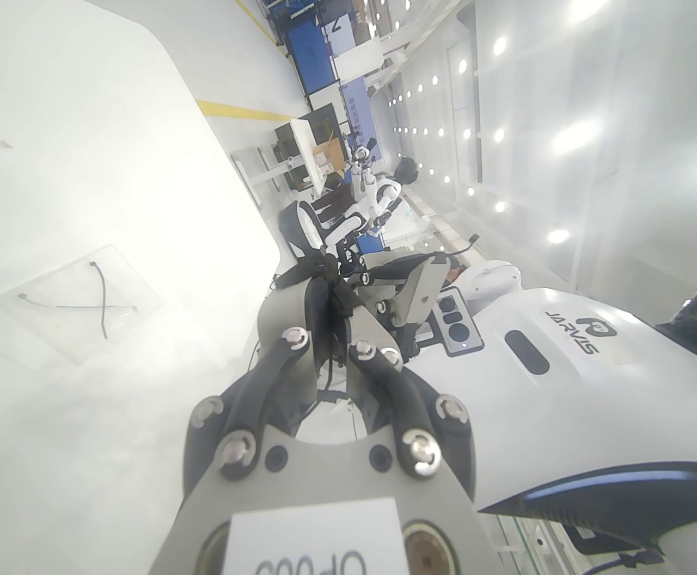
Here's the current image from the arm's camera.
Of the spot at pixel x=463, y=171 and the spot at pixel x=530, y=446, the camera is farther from the spot at pixel x=463, y=171.
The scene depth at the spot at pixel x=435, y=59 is 5435 mm.
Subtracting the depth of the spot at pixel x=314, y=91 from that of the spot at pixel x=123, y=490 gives -4693 mm.
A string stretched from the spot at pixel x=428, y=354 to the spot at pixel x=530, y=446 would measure 168 mm.
